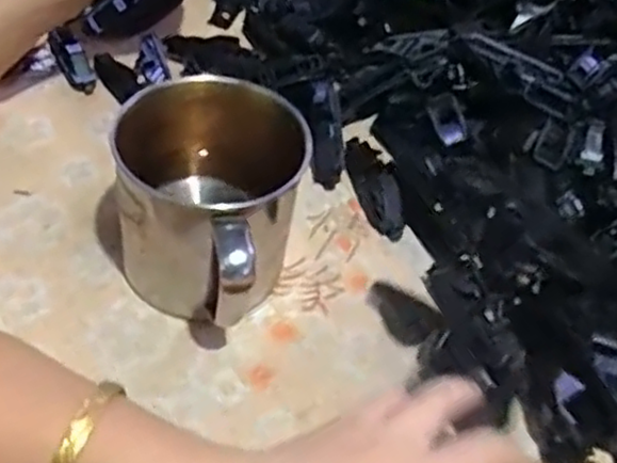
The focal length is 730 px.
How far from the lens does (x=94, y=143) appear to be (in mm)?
454

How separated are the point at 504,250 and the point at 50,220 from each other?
25.7 cm

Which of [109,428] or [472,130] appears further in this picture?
[472,130]

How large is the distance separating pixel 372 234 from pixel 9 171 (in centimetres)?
22.4

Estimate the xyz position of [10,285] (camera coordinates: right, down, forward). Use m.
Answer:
(-0.157, 0.028, 0.367)

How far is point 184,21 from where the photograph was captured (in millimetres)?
583

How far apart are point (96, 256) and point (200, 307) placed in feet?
0.228

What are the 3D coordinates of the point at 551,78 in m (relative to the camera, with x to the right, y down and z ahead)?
(0.152, -0.099, 0.489)

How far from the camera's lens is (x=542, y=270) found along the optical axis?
1.284 ft

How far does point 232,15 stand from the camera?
1.936 feet

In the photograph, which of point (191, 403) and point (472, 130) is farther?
point (472, 130)

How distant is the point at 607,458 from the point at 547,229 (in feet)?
0.387

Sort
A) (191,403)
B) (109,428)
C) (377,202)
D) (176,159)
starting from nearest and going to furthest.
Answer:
(109,428) → (191,403) → (176,159) → (377,202)

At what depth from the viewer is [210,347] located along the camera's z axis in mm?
372

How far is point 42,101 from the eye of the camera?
0.480 metres

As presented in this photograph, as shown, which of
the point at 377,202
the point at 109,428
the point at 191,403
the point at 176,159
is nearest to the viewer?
the point at 109,428

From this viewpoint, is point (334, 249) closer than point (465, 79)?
Yes

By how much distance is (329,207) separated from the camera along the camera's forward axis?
45.3 cm

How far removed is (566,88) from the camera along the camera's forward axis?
484 millimetres

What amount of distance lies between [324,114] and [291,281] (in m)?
0.122

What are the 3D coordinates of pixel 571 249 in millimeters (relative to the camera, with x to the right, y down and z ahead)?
(138, 8, 415)

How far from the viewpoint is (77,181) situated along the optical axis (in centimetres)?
43.3

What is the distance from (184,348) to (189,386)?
24mm
